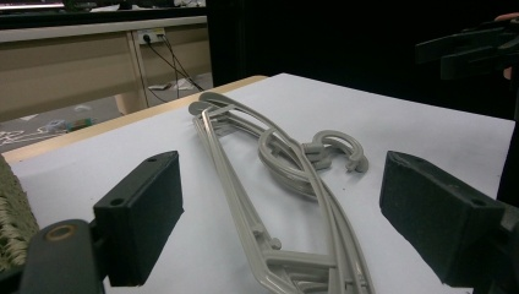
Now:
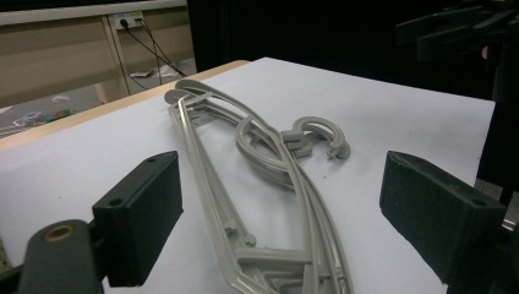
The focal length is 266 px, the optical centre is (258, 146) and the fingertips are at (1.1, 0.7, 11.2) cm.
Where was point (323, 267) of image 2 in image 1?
[346, 273]
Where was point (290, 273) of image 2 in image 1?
[315, 277]
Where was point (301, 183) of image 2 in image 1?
[323, 192]
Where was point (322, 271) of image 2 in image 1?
[345, 276]
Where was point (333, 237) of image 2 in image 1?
[354, 245]
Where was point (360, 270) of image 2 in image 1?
[381, 278]
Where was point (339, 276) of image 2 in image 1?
[362, 283]
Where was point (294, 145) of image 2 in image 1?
[313, 157]
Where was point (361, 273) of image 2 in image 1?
[383, 282]
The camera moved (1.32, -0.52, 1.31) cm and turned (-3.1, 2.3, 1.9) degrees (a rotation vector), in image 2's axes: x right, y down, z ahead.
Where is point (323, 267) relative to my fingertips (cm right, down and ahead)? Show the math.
Same point in image 1: (346, 273)
Lens distortion: small
Corrected for the turn = (346, 273) rotated by (3.1, -2.3, -1.9) degrees = (336, 252)
Shift in y = 252 - 267 = -15 px
Pixels from centre = 252 - 146 = 106 px
Depth = (focal length * move down - pixels from centre * move ahead) / shift = (266 * (-0.52) - 106 * 1.31) / (-15) = (-138.32 - 138.86) / (-15) = -277.18 / (-15) = 18.5 cm
Right of the camera = (x - centre x) * depth / focal length = (323 - 258) * 18.5 / 266 = 4.5 cm
Down from the camera = (y - centre y) * depth / focal length = (267 - 146) * 18.5 / 266 = 8.4 cm
Offset = (right, down, depth) - fingertips = (4.5, 8.4, 18.5) - (1.1, 0.7, 11.2) = (3.4, 7.7, 7.3) cm
Between the fingers? no
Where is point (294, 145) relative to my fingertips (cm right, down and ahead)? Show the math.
Same point in image 1: (313, 157)
Lens distortion: small
Corrected for the turn = (313, 157) rotated by (3.1, -2.3, -1.9) degrees = (302, 141)
Shift in x = 302 - 294 = 8 px, too small to triangulate
Estimated depth ≈ 31.7 cm
Right of the camera = (x - centre x) * depth / focal length = (294 - 258) * 31.7 / 266 = 4.3 cm
Down from the camera = (y - centre y) * depth / focal length = (145 - 146) * 31.7 / 266 = -0.1 cm
Offset = (right, down, depth) - fingertips = (4.3, -0.1, 31.7) - (1.1, 0.7, 11.2) = (3.2, -0.8, 20.5) cm
Between the fingers? no
